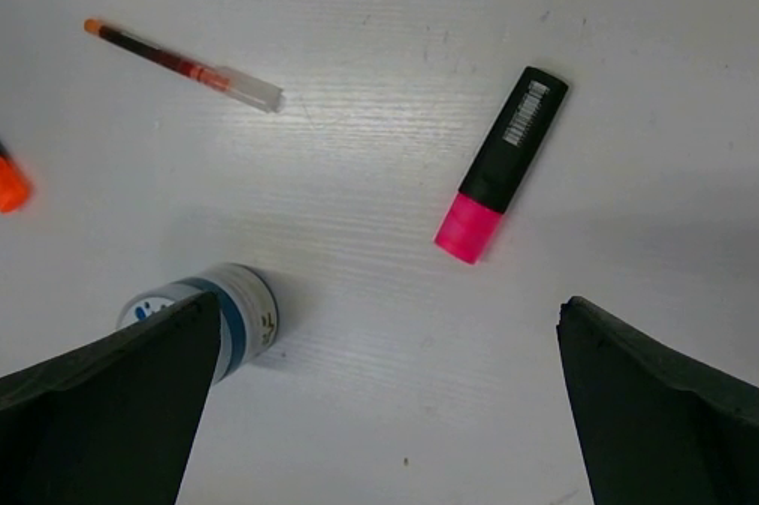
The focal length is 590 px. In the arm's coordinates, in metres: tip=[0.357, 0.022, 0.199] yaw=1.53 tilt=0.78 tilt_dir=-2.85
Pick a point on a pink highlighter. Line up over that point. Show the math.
Pink highlighter: at (492, 182)
Spot straight below the gripper: (503, 223)
Gap right in the image ≈ -0.005 m
Gap up in the image ≈ 0.022 m
Image right, in the arm's axes = (cos(yaw), sin(yaw)) = (cos(1.53), sin(1.53)) = (0.041, 0.999)
Image up, in the arm's axes = (-sin(yaw), cos(yaw)) = (-0.999, 0.041)
Move = gap right × image right + gap up × image up = -0.005 × (0.041, 0.999) + 0.022 × (-0.999, 0.041) = (-0.022, -0.004) m
New position = tip + move = (0.357, 0.022) + (-0.022, -0.004) = (0.335, 0.018) m
Distance to move = √((-0.022)² + (-0.004)²) = 0.022 m
Lined up to begin with (within 0.02 m)? 0.022 ≥ 0.02, so no
